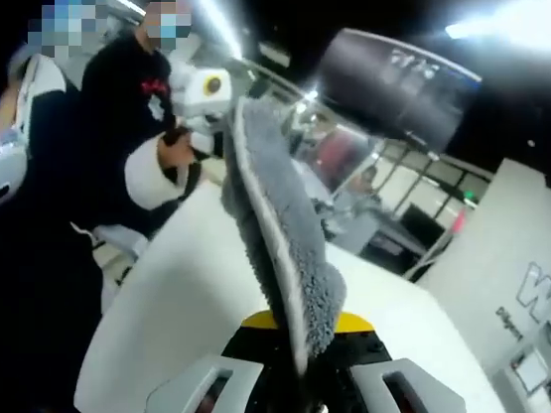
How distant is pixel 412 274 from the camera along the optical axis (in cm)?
232.2

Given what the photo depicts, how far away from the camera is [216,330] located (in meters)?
0.24

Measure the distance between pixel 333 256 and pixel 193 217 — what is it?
43.9 cm

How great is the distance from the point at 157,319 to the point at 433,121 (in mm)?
741

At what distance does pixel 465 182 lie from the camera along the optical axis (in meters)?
2.66

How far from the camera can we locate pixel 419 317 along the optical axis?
0.55 m

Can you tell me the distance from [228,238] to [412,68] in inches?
29.18

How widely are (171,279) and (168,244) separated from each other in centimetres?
7.3

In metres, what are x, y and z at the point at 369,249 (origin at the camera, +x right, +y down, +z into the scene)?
(1.084, 0.503, 2.229)

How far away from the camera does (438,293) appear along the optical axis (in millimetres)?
1935

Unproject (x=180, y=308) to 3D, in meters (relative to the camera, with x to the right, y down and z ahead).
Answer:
(-0.133, 0.134, 0.240)

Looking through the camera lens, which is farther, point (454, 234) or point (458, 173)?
point (458, 173)

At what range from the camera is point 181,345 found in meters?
0.19

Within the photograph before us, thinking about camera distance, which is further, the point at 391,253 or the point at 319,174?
the point at 391,253

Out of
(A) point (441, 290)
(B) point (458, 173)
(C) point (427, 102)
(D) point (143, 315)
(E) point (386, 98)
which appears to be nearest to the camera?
(D) point (143, 315)

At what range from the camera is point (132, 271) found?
238mm

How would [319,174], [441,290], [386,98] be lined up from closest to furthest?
1. [386,98]
2. [319,174]
3. [441,290]

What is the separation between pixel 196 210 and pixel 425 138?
625 millimetres

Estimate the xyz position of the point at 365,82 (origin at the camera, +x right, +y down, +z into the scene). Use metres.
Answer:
(0.292, -0.426, 0.578)

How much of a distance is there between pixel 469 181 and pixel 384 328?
3.91 meters

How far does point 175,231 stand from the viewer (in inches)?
14.15

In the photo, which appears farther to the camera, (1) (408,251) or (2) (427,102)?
(1) (408,251)

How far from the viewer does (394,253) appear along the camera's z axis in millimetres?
2274
